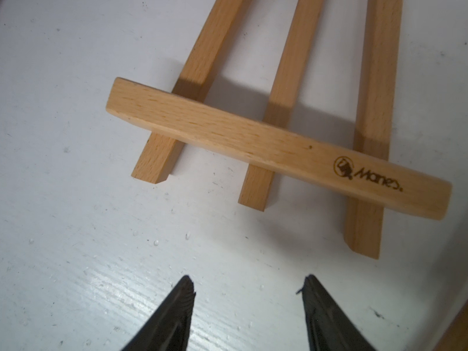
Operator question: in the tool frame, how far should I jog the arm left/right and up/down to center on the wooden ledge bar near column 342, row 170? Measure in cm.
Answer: right: 4.9 centimetres and up: 4.3 centimetres
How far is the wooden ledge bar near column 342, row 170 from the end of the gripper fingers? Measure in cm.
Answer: 7.2 centimetres
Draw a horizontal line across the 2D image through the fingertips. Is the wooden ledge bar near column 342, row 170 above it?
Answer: yes
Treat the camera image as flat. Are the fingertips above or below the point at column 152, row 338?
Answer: above
